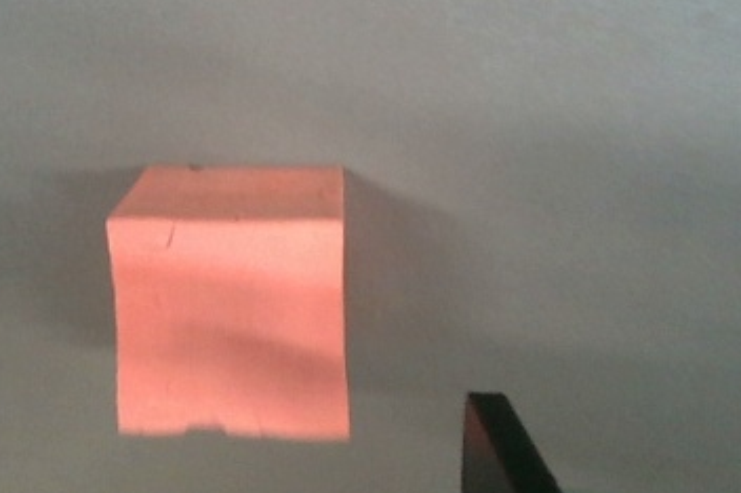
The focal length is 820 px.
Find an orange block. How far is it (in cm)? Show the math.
Position in the image: (224, 255)
Edge pixels: (116, 306), (341, 300)
Size in the image = √((341 - 116)² + (306 - 300)²) = 225 px
Physical size ≈ 5.7 cm
Distance from the camera = focal length × physical size / size in the image = 820 × 5.7 / 225 = 20.8 cm
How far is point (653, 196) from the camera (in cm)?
24.9
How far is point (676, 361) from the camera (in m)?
0.258
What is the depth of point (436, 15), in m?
0.244
